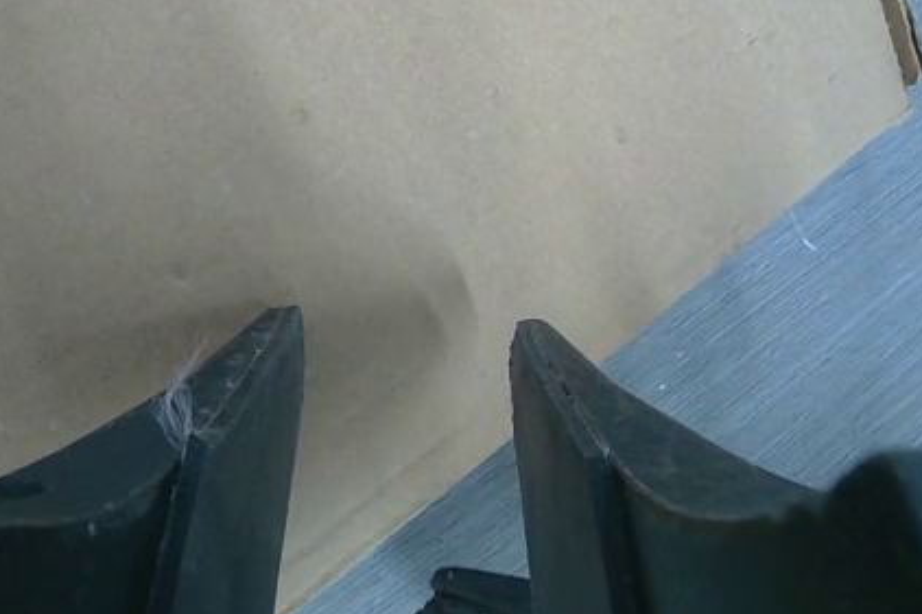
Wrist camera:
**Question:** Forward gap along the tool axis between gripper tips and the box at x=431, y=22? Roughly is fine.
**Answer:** That'd be 4 centimeters.

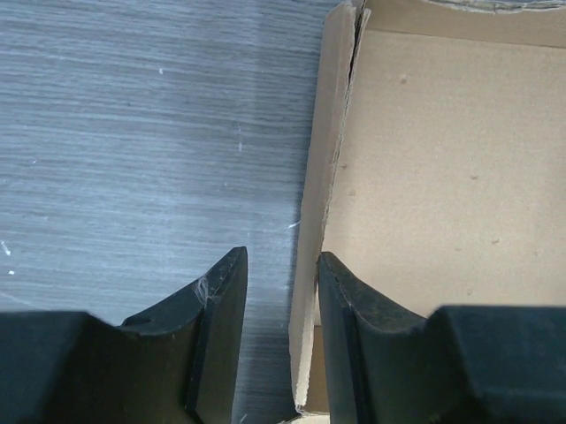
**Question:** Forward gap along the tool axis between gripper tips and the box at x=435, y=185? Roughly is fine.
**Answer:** That'd be 6 centimeters.

